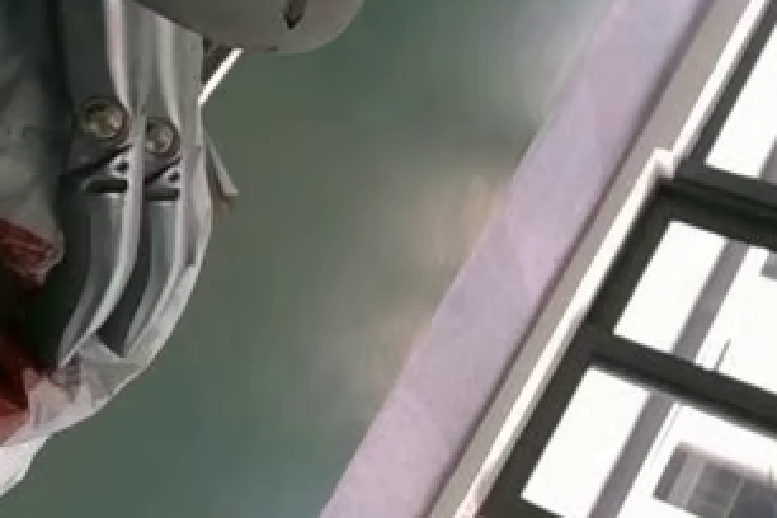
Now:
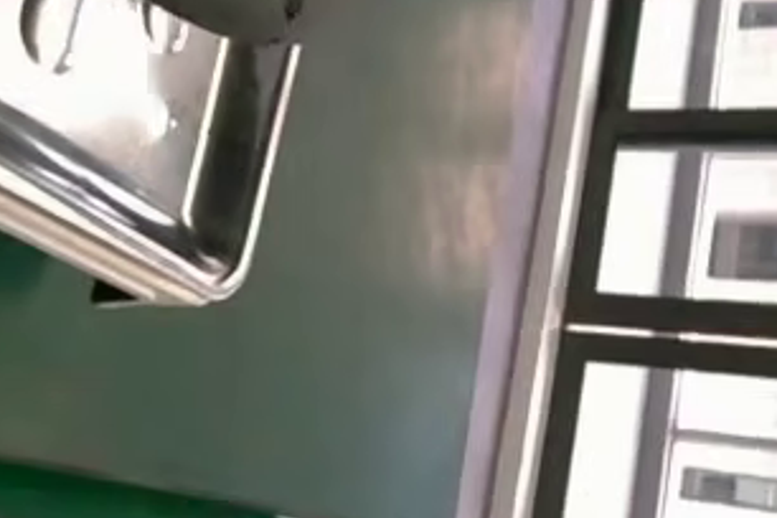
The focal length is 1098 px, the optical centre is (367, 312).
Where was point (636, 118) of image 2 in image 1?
[619, 344]
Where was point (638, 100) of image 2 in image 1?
[626, 328]
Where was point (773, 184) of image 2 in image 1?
[728, 456]
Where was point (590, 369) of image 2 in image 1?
out of view
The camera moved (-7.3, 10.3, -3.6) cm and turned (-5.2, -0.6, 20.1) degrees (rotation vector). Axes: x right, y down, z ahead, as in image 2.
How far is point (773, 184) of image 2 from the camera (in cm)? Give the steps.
Same point in image 1: (728, 456)
Lens distortion: small
Without the rotation = (728, 456) rotated by (5.2, 0.6, -20.1) degrees = (750, 223)
Parallax in y = 223 − 184 = 39 px
Pixels from centre = 223 − 312 = -89 px
Depth = (focal length × move down − pixels from centre × move ahead) / parallax = (1098 × 10.3 − (-89) × (-3.6)) / 39 = (11309.4 − 320.4) / 39 = 10989 / 39 = 281.8 cm
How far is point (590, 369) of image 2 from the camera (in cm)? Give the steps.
Same point in image 1: out of view, so can't triangulate
Estimated depth ≈ 289.6 cm
